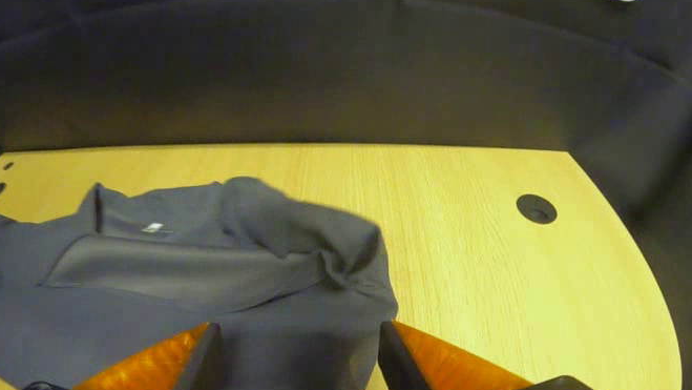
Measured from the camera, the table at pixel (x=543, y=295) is 10.3in away.
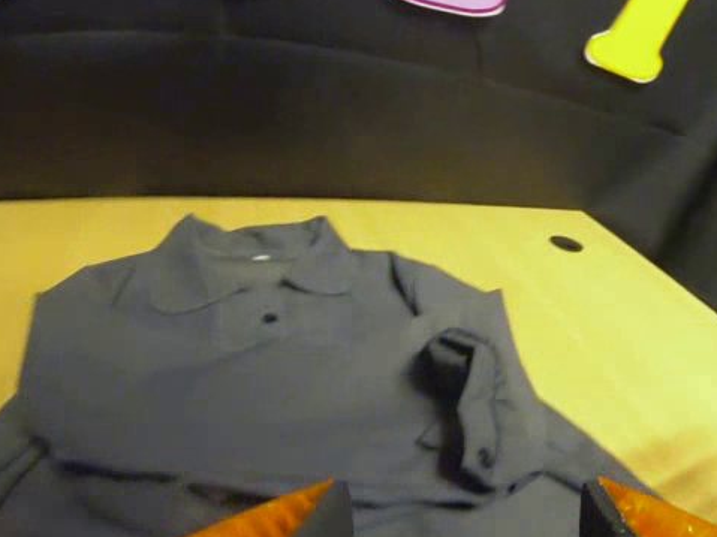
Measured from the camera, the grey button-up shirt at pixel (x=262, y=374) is 13.2in away.
